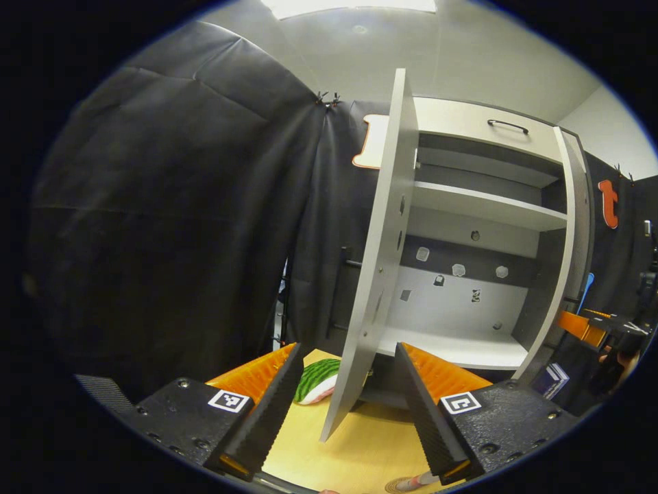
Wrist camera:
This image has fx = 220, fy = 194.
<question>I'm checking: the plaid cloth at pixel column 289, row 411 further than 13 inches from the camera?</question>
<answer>not found</answer>
